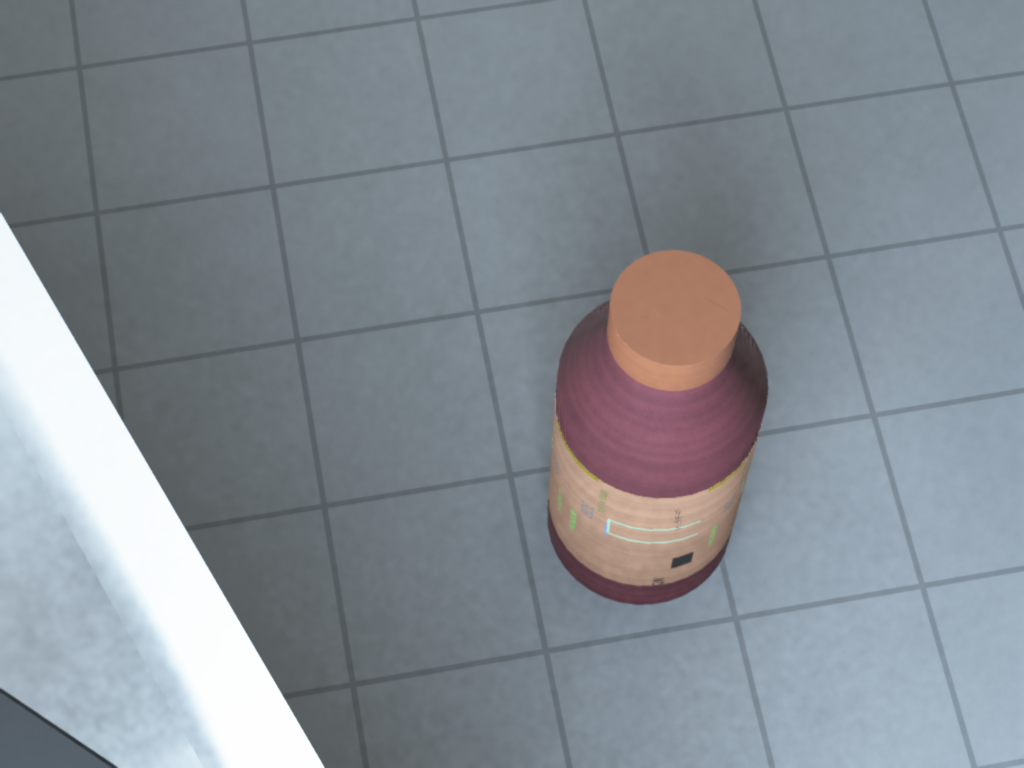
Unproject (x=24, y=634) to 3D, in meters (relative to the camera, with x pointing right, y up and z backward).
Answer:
(-0.132, -0.068, -0.588)

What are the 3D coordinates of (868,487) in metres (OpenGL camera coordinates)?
(0.101, -0.029, -0.614)

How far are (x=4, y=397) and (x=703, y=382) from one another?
7.45 inches

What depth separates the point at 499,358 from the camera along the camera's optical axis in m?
0.630

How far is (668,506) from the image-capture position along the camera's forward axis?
1.754 feet

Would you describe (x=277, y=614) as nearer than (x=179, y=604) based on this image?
No

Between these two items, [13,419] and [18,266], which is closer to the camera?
[18,266]

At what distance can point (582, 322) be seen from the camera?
53.4 centimetres

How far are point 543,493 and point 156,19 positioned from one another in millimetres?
201

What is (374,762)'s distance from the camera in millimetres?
577

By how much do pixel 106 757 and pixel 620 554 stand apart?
146mm

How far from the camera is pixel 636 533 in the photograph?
1.809 ft

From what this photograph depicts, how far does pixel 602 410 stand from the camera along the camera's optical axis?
515 mm

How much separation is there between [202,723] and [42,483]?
169 mm

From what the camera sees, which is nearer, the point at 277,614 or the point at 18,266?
the point at 18,266

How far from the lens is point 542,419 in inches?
24.47

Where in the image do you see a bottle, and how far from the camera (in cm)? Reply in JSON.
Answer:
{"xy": [654, 431], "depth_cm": 51.1}

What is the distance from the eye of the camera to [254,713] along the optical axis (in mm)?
406
